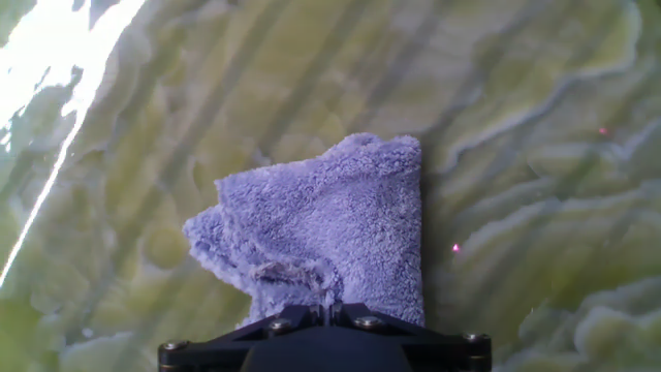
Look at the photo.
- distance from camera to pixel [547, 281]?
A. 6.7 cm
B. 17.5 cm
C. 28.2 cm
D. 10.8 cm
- C.
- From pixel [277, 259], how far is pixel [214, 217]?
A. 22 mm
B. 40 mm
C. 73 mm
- B.
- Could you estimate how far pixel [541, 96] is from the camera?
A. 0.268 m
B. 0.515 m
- A.
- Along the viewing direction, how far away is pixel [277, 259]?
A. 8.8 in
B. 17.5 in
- A.
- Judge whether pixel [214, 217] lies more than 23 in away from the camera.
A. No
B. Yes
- A.
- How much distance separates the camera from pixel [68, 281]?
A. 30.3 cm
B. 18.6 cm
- A.
